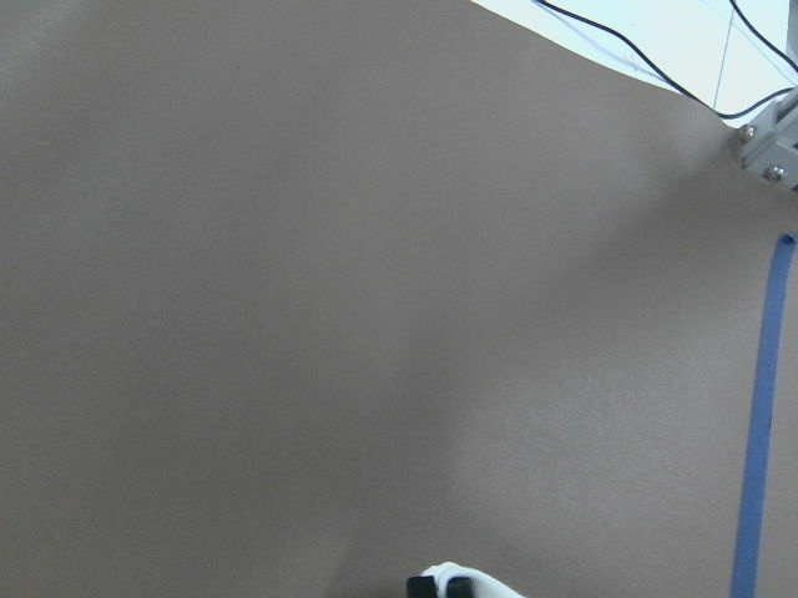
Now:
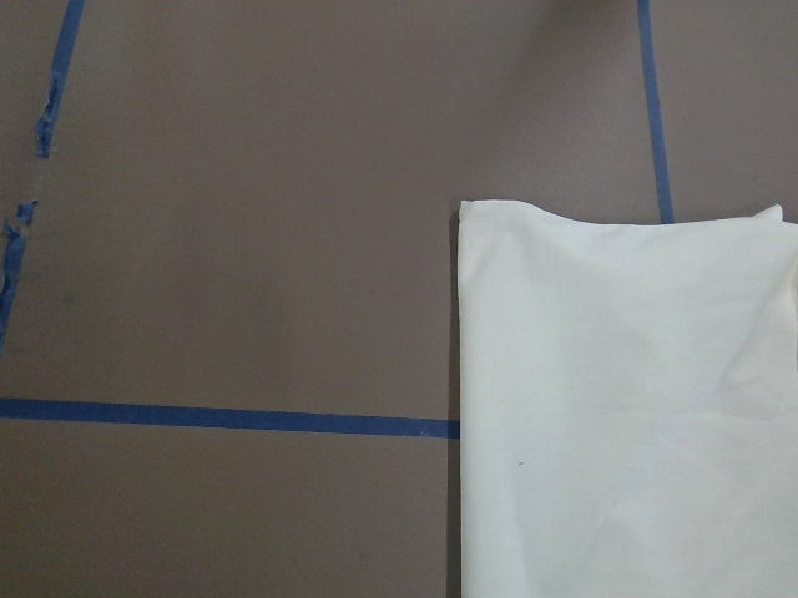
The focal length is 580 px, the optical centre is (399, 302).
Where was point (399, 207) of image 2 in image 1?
[257, 457]
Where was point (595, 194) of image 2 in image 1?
[616, 555]
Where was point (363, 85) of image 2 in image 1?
[302, 235]
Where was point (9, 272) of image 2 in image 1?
out of view
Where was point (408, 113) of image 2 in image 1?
[351, 302]
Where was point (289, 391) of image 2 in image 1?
out of view
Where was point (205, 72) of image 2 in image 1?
[73, 137]
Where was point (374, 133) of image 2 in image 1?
[280, 315]
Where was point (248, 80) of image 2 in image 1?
[131, 169]
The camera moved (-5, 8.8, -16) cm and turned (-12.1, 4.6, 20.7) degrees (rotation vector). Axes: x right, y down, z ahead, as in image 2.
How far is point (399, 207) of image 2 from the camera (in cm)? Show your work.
In image 1: (257, 457)
Lens distortion: small
With the camera's turn undone = (257, 457) rotated by (12.1, -4.6, -20.7) degrees = (256, 382)
Parallax in y = 382 − 207 = 175 px
Pixels from centre = 382 − 302 = 80 px
Depth = (focal length × move down − pixels from centre × move ahead) ÷ parallax = (580 × 8.8 − 80 × (-16)) ÷ 175 = (5104 − (-1280)) ÷ 175 = 6384 ÷ 175 = 36.5 cm
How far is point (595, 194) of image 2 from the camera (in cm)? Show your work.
In image 1: (616, 555)
Lens distortion: small
With the camera's turn undone = (616, 555) rotated by (12.1, -4.6, -20.7) degrees = (603, 341)
Parallax in y = 341 − 194 = 147 px
Pixels from centre = 341 − 302 = 39 px
Depth = (focal length × move down − pixels from centre × move ahead) ÷ parallax = (580 × 8.8 − 39 × (-16)) ÷ 147 = (5104 − (-624)) ÷ 147 = 5728 ÷ 147 = 39.0 cm
